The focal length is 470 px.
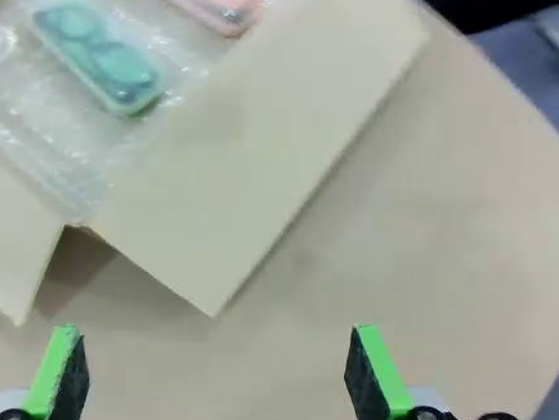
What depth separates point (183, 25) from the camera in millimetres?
420

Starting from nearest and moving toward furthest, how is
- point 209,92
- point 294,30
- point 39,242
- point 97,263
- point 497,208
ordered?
1. point 39,242
2. point 209,92
3. point 294,30
4. point 97,263
5. point 497,208

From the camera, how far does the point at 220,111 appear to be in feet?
1.076

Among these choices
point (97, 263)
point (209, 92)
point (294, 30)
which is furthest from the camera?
point (97, 263)

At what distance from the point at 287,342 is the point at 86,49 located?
31.7 centimetres

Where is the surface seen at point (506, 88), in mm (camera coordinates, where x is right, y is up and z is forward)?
(260, 138, 477)

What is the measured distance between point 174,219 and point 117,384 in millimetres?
162

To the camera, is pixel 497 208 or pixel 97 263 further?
pixel 497 208

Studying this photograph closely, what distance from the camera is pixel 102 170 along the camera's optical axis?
386 millimetres

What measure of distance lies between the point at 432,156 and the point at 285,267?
0.184 metres

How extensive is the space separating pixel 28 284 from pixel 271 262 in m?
0.202

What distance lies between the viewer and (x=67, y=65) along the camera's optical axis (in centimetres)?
37.9

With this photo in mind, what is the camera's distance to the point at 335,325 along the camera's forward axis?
0.404 meters

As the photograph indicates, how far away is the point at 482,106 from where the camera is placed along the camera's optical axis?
0.467 metres

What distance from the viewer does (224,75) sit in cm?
32.6

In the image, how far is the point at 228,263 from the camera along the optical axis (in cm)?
35.6

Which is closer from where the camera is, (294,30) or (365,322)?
(294,30)

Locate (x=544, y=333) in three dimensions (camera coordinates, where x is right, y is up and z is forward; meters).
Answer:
(0.288, -0.130, 0.438)

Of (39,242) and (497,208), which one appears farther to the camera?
(497,208)

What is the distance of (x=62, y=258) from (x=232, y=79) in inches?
8.34

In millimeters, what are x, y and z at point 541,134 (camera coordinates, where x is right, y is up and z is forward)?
(302, 87, 476)

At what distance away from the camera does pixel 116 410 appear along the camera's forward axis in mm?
362

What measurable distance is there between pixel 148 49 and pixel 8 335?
0.294 meters
